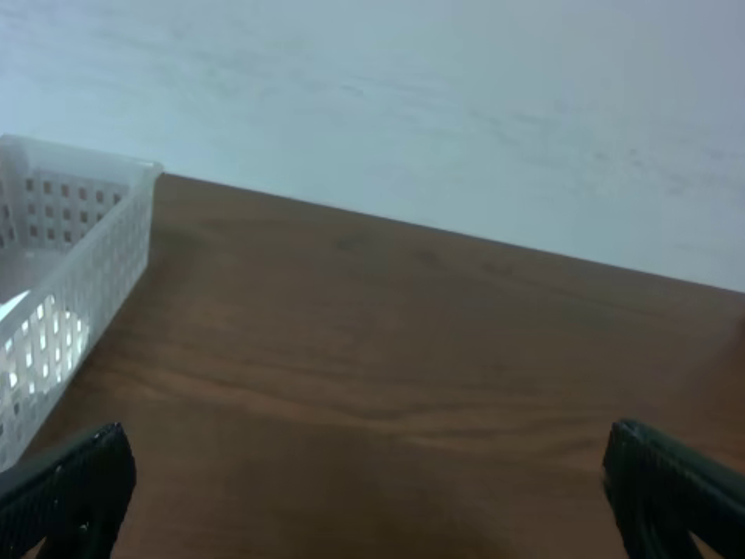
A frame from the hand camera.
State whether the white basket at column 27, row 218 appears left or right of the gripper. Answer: Left
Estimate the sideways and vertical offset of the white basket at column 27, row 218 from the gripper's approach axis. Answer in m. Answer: Left: 0.269 m, then down: 0.052 m
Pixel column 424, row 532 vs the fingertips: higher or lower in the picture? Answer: Lower
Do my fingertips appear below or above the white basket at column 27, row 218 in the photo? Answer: Below
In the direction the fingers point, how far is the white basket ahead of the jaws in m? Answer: 0.312 m
